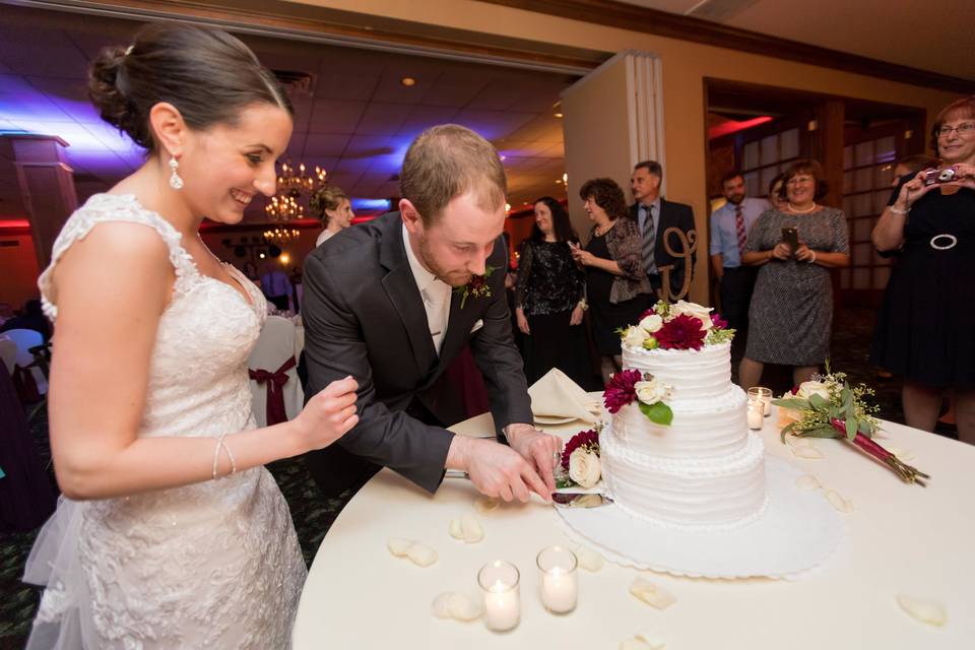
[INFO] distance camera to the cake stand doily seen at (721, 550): 31.3 in
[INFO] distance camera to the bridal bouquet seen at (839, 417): 44.3 in
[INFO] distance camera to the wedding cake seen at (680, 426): 33.2 in
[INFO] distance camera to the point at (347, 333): 43.2 in
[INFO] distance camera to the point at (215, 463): 30.2 in
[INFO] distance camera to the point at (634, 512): 35.2 in
